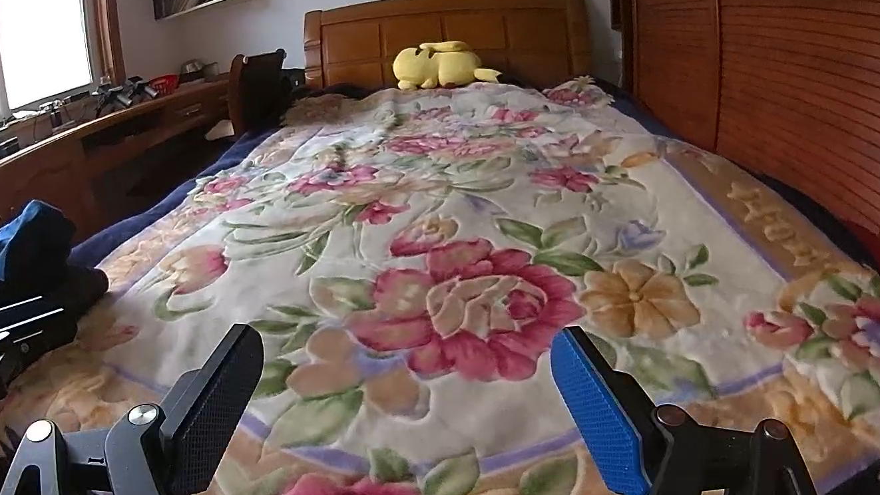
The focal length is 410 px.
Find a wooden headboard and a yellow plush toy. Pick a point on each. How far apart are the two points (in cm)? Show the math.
Wooden headboard: at (530, 35), depth ≈ 178.7 cm
Yellow plush toy: at (427, 66), depth ≈ 167.8 cm
Gap across the image ≈ 55.3 cm
Depth gap = 178.7 - 167.8 = 10.9 cm
Total distance = sqrt(gap across the image^2 + depth gap^2) = sqrt(55.3^2 + 10.9^2) = 56.4 cm
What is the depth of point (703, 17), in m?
0.877
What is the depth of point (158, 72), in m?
1.836
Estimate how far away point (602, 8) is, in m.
1.742
